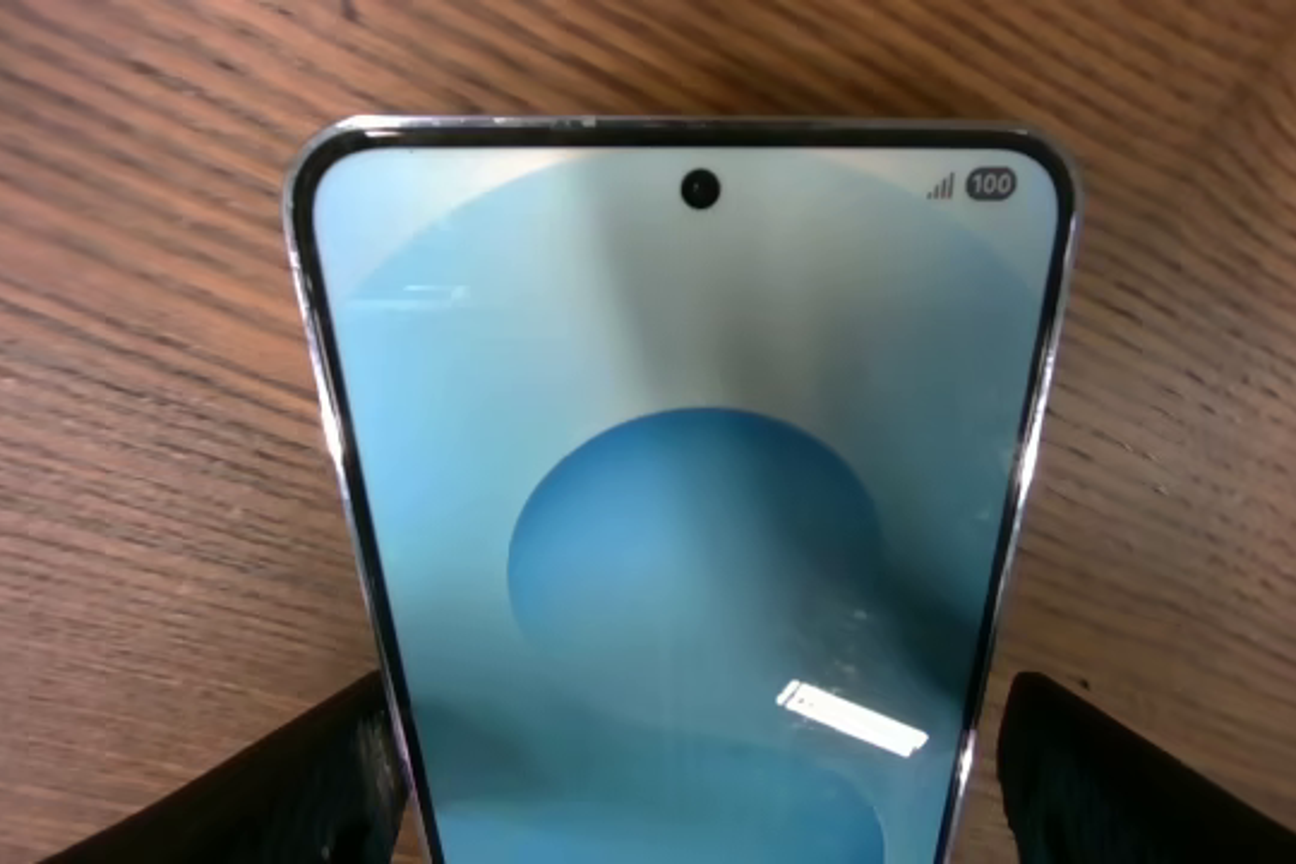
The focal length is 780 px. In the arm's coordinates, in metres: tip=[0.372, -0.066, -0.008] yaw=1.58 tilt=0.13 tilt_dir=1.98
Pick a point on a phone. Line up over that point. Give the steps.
Phone: pixel (685, 327)
Going straight down, the gripper lands at: (713, 709)
Error right in the picture ≈ -0.003 m
Error up in the picture ≈ 0.049 m
Picture right, in the arm's axes = (cos(yaw), sin(yaw)) = (cos(1.58), sin(1.58)) = (-0.009, 1.000)
Picture up, in the arm's axes = (-sin(yaw), cos(yaw)) = (-1.000, -0.009)
Move = error right · picture right + error up · picture up = -0.003 · (-0.009, 1.000) + 0.049 · (-1.000, -0.009) = (-0.049, -0.003) m
New position = tip + move = (0.372, -0.066) + (-0.049, -0.003) = (0.323, -0.069) m
Length of the move = √((-0.049)² + (-0.003)²) = 0.049 m
Lined up before moving (within 0.02 m)? 0.049 ≥ 0.02, so no
